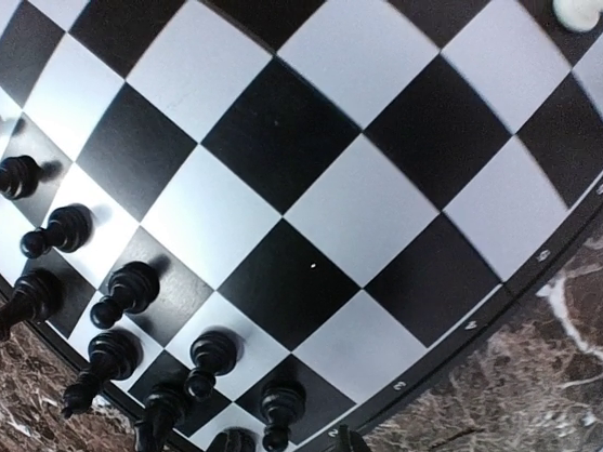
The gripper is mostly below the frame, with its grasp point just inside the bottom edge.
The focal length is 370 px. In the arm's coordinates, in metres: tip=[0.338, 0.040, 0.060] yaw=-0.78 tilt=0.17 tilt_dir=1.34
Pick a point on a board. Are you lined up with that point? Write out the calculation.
Board: pixel (345, 178)
Spot straight below the gripper: (295, 389)
Offset right in the image ≈ 0.014 m
Offset up in the image ≈ 0.069 m
Image right, in the arm's axes = (cos(yaw), sin(yaw)) = (cos(-0.78), sin(-0.78)) = (0.711, -0.703)
Image up, in the arm's axes = (-sin(yaw), cos(yaw)) = (0.703, 0.711)
Move = offset right × image right + offset up × image up = 0.014 × (0.711, -0.703) + 0.069 × (0.703, 0.711) = (0.058, 0.039) m
Target = tip + move = (0.338, 0.040) + (0.058, 0.039) = (0.396, 0.079) m
Distance to move = √(0.058² + 0.039²) = 0.070 m
Lined up (within 0.02 m)? 0.070 ≥ 0.02, so no
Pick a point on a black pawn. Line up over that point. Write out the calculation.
Black pawn: pixel (134, 283)
Spot straight below the gripper: (295, 389)
Offset right in the image ≈ -0.050 m
Offset up in the image ≈ 0.039 m
Image right, in the arm's axes = (cos(yaw), sin(yaw)) = (cos(-0.78), sin(-0.78)) = (0.711, -0.703)
Image up, in the arm's axes = (-sin(yaw), cos(yaw)) = (0.703, 0.711)
Move = offset right × image right + offset up × image up = -0.050 × (0.711, -0.703) + 0.039 × (0.703, 0.711) = (-0.008, 0.063) m
Target = tip + move = (0.338, 0.040) + (-0.008, 0.063) = (0.330, 0.103) m
Distance to move = √((-0.008)² + 0.063²) = 0.064 m
Lined up to begin with (within 0.02 m)? 0.064 ≥ 0.02, so no
